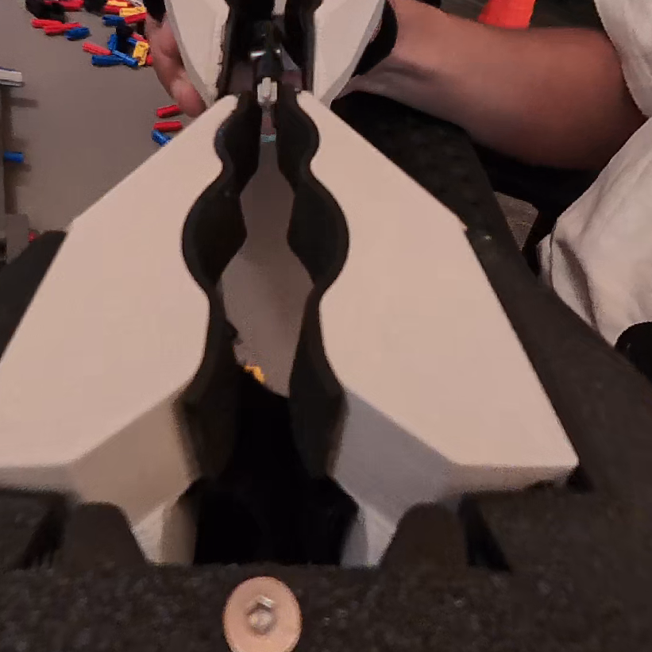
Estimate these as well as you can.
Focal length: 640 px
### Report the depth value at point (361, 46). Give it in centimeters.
17.1

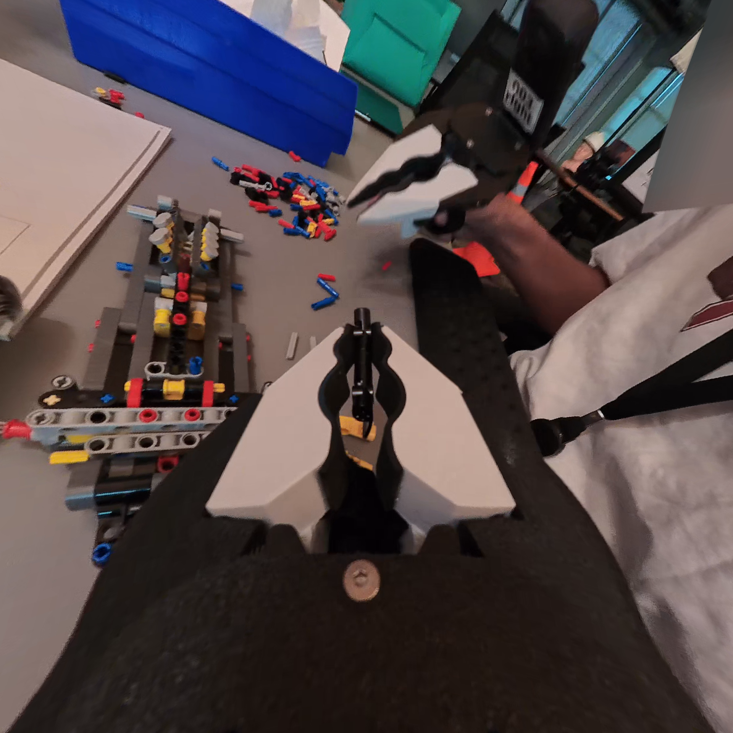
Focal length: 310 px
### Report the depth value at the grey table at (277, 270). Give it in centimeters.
26.1

